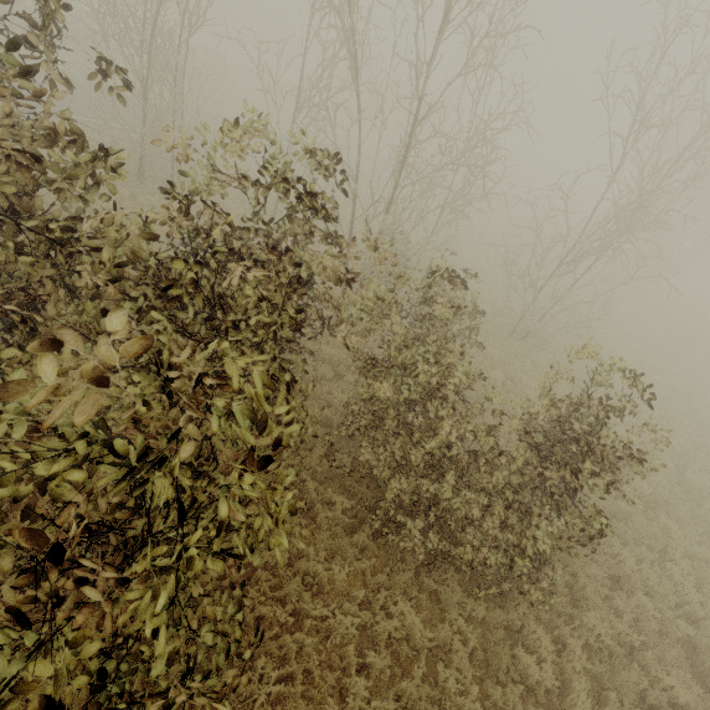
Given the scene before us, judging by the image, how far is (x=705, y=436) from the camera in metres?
15.1

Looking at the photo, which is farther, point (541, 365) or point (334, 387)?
point (541, 365)

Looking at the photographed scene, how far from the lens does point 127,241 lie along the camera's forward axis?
4234 mm

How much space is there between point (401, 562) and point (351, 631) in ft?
5.90

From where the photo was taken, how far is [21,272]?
506 centimetres

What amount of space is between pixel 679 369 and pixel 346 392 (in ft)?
64.7

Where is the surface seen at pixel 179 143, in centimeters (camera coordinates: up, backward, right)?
(211, -406, -175)

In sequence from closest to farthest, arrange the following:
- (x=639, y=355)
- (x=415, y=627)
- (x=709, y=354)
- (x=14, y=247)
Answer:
1. (x=14, y=247)
2. (x=415, y=627)
3. (x=639, y=355)
4. (x=709, y=354)

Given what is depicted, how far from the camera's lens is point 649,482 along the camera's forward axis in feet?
40.3

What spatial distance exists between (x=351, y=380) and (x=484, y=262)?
46.3 ft

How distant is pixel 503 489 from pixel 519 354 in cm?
1045

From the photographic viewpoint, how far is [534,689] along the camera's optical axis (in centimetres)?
684

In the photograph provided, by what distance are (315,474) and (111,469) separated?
7.38m

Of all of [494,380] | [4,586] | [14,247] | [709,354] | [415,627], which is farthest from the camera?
[709,354]

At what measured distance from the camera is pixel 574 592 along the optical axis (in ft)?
27.7

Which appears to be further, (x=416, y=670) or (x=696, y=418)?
(x=696, y=418)

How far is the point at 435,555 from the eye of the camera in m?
7.31

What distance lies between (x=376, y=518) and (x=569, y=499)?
3.49 meters

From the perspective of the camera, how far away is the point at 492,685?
6.61 meters

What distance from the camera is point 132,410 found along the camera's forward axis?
3.10m

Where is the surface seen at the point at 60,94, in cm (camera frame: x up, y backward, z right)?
(247, -390, -279)

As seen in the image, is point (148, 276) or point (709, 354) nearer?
point (148, 276)

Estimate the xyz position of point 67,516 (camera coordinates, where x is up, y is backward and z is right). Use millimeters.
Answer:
(-1041, -2596, -1835)
